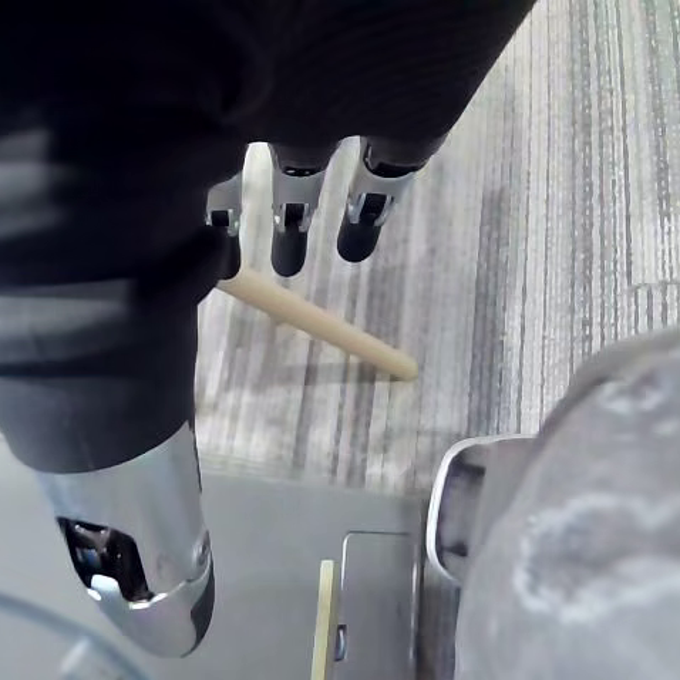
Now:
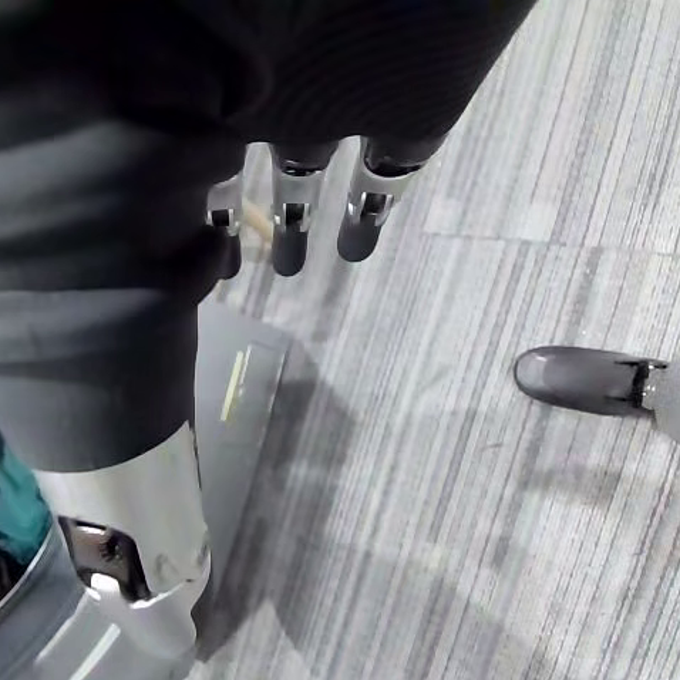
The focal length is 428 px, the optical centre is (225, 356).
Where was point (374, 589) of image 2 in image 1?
out of view
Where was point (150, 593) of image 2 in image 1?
on the gripper
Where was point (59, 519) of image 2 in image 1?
on the gripper
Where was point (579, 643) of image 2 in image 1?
out of view
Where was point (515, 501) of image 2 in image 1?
out of view
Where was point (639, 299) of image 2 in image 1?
out of view
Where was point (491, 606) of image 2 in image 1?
out of view
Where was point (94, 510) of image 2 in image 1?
on the gripper
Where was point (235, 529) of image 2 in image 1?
out of view
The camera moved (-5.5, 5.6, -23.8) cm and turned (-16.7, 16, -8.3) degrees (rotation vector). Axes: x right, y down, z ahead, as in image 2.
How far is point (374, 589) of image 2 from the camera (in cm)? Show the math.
Match in image 1: out of view, so can't triangulate
Depth ≈ 57.1 cm
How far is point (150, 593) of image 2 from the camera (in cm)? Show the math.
Match in image 1: it moves with the camera, so can't triangulate
Depth ≈ 7.2 cm
